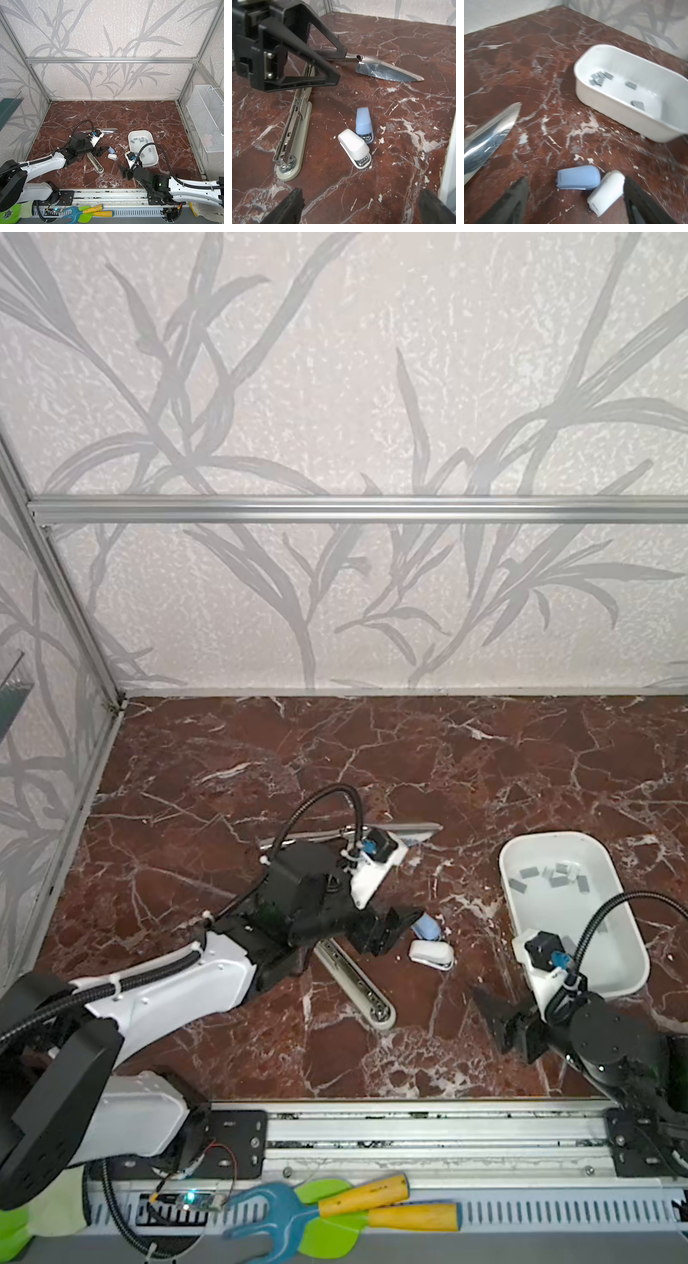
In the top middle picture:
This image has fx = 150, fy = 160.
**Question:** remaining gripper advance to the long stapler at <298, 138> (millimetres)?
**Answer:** ~150 mm

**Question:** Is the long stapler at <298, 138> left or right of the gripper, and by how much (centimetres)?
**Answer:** 10.4 cm to the left

